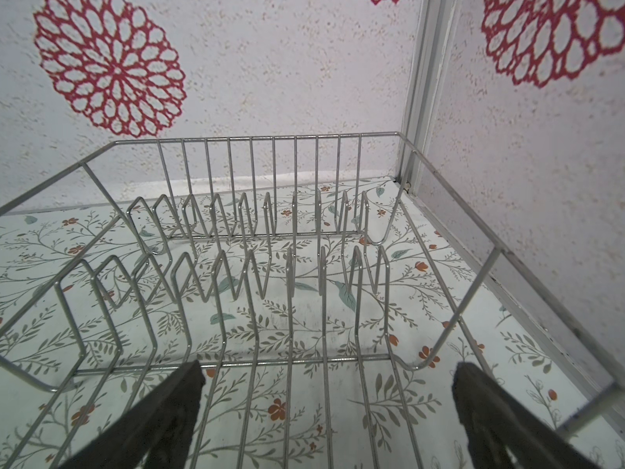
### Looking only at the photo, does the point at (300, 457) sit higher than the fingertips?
No.

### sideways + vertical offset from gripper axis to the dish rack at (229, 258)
Left: 11.8 centimeters, then down: 8.4 centimeters.

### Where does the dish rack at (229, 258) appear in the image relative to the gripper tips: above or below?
Above.

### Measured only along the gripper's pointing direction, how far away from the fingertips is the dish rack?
About 20.6 centimeters.

